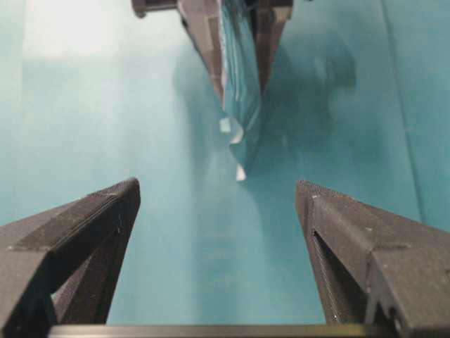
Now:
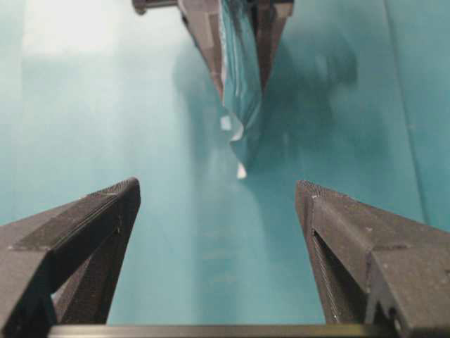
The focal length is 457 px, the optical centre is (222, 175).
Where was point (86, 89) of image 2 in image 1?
[87, 90]
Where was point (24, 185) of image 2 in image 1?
[24, 185]
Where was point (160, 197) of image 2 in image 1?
[160, 198]
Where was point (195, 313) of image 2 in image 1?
[194, 314]
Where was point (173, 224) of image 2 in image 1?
[172, 225]
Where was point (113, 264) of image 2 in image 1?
on the gripper
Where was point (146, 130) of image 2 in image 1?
[146, 131]
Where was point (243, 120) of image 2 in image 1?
[243, 123]
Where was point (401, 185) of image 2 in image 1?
[399, 187]
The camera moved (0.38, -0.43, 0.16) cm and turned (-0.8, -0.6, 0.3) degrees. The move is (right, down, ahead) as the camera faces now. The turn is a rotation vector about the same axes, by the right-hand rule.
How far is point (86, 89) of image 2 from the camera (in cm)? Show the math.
Match in image 1: (87, 90)
Lens distortion: small
Corrected for the turn = (87, 90) rotated by (0.8, 0.6, -0.3) degrees = (91, 84)
Parallax in x = 91 - 86 = 5 px, too small to triangulate
Depth by eye ≈ 41.6 cm
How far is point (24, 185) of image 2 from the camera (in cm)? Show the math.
Match in image 1: (24, 185)
Lens distortion: small
Corrected for the turn = (24, 185) rotated by (0.8, 0.6, -0.3) degrees = (30, 180)
Parallax in x = 30 - 24 = 6 px, too small to triangulate
Depth by eye ≈ 39.6 cm
